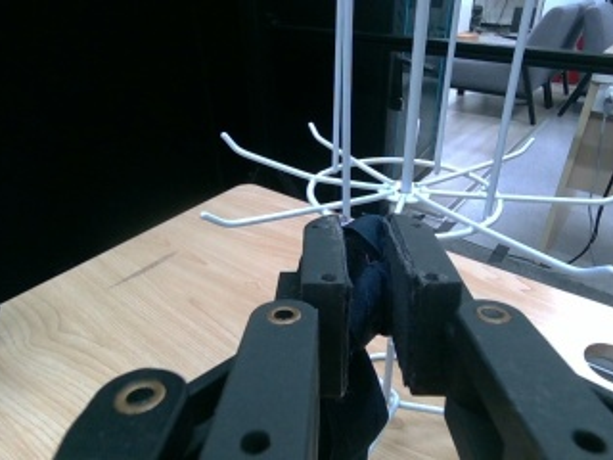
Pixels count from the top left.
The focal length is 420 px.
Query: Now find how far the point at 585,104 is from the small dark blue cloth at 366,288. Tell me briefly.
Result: It's about 1.438 m.
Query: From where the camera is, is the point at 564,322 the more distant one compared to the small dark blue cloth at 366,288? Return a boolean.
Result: true
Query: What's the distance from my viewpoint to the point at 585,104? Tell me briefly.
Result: Its depth is about 1.203 m.
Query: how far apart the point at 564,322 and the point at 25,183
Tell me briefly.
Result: About 1.124 m, straight-line.
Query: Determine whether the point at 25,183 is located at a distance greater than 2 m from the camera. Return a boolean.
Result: false
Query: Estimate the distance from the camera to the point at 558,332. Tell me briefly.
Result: It's 0.393 m away.
